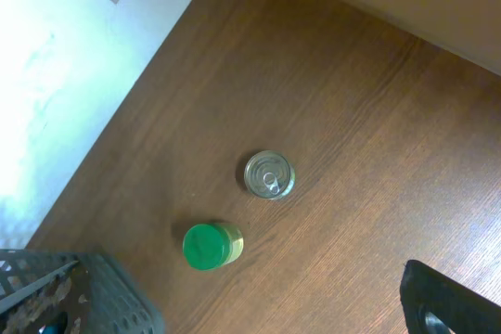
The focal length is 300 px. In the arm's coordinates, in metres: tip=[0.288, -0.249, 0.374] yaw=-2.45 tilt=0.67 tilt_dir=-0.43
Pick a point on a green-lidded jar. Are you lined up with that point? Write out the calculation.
Green-lidded jar: pixel (211, 244)
Spot straight below the gripper: (331, 229)
Error right in the picture ≈ -0.159 m
Error up in the picture ≈ -0.021 m
Picture right, in the arm's axes = (cos(yaw), sin(yaw)) = (cos(-2.45), sin(-2.45)) = (-0.770, -0.638)
Picture up, in the arm's axes = (-sin(yaw), cos(yaw)) = (0.638, -0.770)
Move = error right * picture right + error up * picture up = -0.159 * (-0.770, -0.638) + (-0.021) * (0.638, -0.770) = (0.109, 0.118) m
New position = tip + move = (0.288, -0.249) + (0.109, 0.118) = (0.397, -0.131) m
Length of the move = sqrt(0.109^2 + 0.118^2) = 0.161 m
Lined up (within 0.02 m)? 0.161 >= 0.02, so no
